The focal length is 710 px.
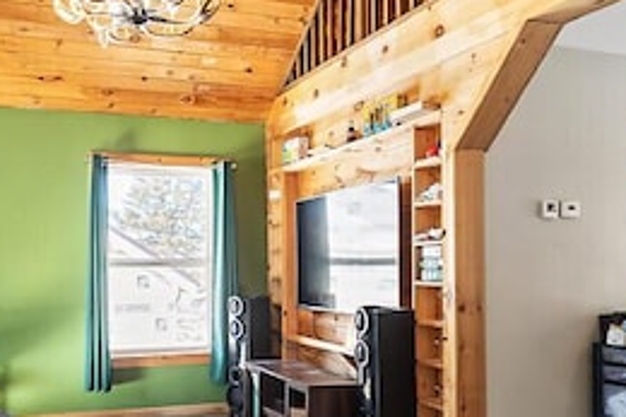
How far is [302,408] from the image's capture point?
4.45 meters

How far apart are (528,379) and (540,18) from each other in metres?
1.89

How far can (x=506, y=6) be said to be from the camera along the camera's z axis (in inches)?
141

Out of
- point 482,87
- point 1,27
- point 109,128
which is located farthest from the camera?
point 109,128

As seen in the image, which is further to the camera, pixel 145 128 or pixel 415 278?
pixel 145 128

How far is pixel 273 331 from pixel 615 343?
2.78 metres

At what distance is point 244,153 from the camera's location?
6302mm

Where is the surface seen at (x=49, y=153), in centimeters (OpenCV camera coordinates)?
(-213, -44, 559)

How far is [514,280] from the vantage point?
4.00 meters

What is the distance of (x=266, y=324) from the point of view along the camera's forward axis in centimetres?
576

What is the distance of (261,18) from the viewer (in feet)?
17.8

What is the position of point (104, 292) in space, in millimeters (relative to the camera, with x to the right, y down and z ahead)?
(-1677, 680, 5503)

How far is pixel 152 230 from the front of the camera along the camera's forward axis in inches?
234

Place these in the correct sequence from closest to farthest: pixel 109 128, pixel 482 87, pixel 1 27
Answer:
pixel 482 87 → pixel 1 27 → pixel 109 128

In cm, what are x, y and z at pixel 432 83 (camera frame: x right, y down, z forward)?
(64, -68, 415)

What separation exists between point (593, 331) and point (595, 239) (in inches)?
20.5

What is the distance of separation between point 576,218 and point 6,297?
4.10 metres

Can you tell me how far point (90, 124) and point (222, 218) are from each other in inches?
52.4

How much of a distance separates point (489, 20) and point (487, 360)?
1.74m

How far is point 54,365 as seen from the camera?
543 centimetres

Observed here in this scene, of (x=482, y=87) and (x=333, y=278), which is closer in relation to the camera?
(x=482, y=87)

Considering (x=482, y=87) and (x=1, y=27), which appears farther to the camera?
(x=1, y=27)

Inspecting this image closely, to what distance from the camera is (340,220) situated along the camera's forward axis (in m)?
5.00
